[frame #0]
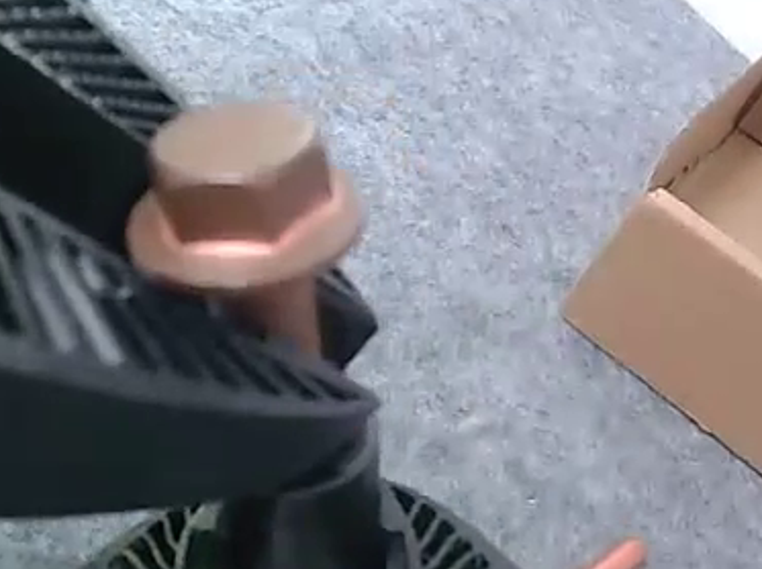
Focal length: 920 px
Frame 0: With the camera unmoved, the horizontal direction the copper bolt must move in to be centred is right.
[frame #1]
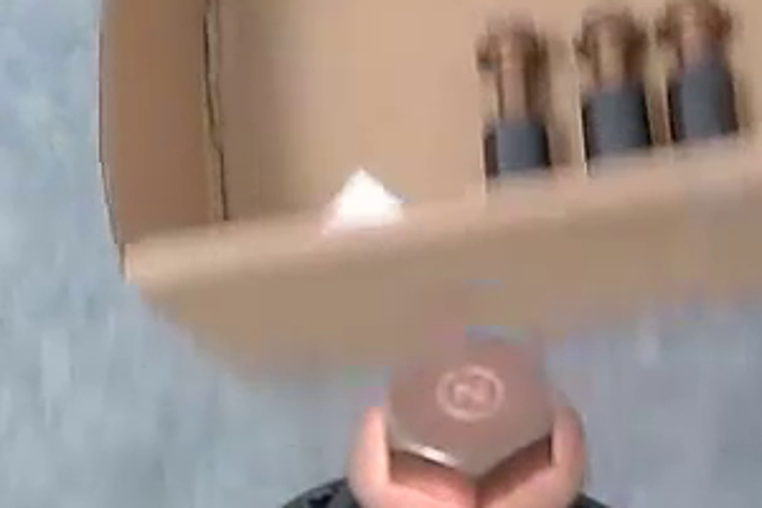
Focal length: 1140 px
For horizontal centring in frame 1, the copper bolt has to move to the left.
